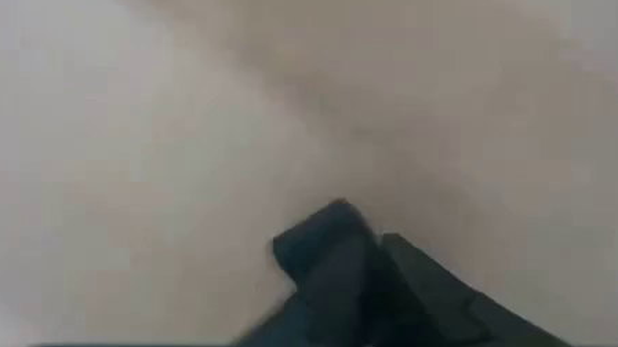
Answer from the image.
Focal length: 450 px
In terms of distance to the camera, which is greater: the point at column 128, row 178 or the point at column 282, row 320?
point at column 128, row 178
What's the depth to the point at column 55, row 269 (metres)? Round it. Leave out the unit.
0.12
I want to know how far the point at column 138, row 276 is from the camera. Give it in metres. Round it. Leave out the unit.
0.12
What's the camera depth reading for the point at column 57, row 317 (metres)? Round it. Leave out the unit.
0.12
Between the point at column 282, row 320 and the point at column 128, row 178, how far is it (metres)? Round it. Leave out the unit.
0.07
